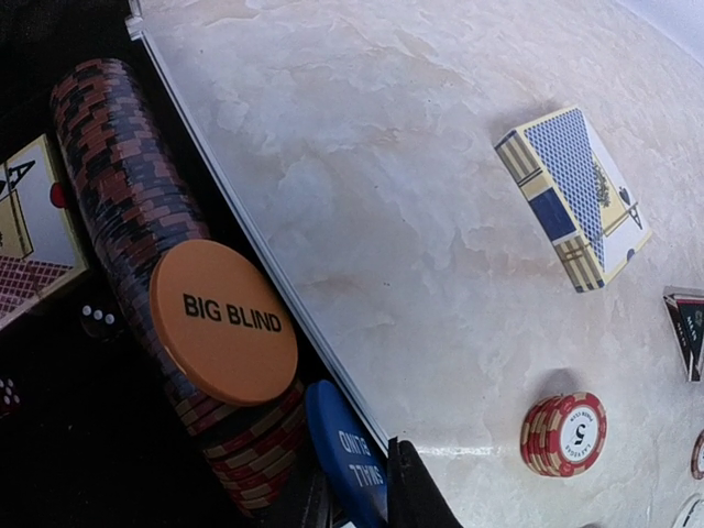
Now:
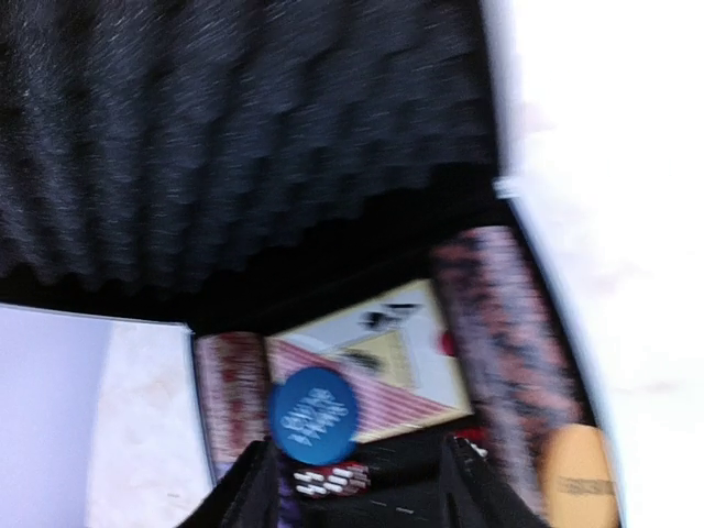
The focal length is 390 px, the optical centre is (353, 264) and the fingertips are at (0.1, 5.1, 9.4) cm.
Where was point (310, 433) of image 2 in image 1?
out of view
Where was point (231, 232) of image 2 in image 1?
out of view
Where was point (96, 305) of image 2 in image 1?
out of view
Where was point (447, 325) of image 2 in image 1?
[60, 176]
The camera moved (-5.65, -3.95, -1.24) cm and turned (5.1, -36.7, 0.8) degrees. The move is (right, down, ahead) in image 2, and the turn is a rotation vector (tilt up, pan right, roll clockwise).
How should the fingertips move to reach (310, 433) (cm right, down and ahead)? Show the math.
In image 1: out of view, so can't triangulate
Estimated depth ~ 17.4 cm
Right of the camera ~ -2.0 cm
Down from the camera ~ 8.1 cm
From the fingertips = (right, down, depth) - fingertips = (-2.0, 8.1, 17.4) - (0.1, 5.1, 9.4) = (-2.1, 3.0, 8.0) cm
Would closing now pinch that exact spot? no
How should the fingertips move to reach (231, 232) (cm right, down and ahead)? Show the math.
In image 1: out of view, so can't triangulate
Estimated depth ~ 16.4 cm
Right of the camera ~ -5.3 cm
Down from the camera ~ -1.4 cm
From the fingertips = (right, down, depth) - fingertips = (-5.3, -1.4, 16.4) - (0.1, 5.1, 9.4) = (-5.4, -6.5, 7.0) cm
Would closing now pinch that exact spot? no
